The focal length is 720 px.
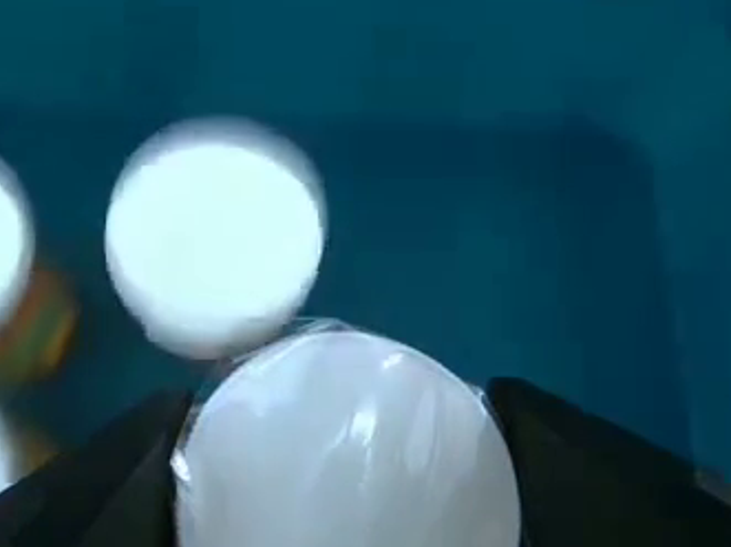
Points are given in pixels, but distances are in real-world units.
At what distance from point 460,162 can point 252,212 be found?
0.355 ft

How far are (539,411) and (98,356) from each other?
0.476ft

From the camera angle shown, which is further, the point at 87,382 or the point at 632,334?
the point at 632,334

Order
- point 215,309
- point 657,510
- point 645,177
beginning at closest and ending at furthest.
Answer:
1. point 657,510
2. point 215,309
3. point 645,177

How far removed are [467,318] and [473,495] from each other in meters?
0.13

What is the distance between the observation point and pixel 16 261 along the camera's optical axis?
0.14m

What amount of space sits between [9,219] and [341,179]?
0.373ft

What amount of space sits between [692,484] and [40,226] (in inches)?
7.47

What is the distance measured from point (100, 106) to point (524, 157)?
0.14m

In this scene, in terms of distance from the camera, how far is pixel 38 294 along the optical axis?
0.532ft

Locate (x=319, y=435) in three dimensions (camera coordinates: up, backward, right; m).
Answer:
(-0.021, -0.093, -0.006)

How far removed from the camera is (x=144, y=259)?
0.14 m

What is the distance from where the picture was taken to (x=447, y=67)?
0.23 meters

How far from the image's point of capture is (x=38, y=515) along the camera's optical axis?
0.06 meters

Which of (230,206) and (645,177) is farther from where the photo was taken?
(645,177)

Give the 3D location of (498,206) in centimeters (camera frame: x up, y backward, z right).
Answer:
(2.1, -23.6, 4.1)

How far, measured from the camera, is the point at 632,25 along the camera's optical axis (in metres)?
0.22

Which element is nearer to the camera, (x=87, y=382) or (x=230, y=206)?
(x=230, y=206)

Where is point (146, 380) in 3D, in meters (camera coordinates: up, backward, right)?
(-0.031, -0.200, -0.063)

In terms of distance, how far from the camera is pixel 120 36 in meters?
0.20

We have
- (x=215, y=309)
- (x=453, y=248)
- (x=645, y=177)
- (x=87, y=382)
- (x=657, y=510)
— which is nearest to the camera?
(x=657, y=510)

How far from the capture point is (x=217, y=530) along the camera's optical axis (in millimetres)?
87

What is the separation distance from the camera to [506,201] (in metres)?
0.24
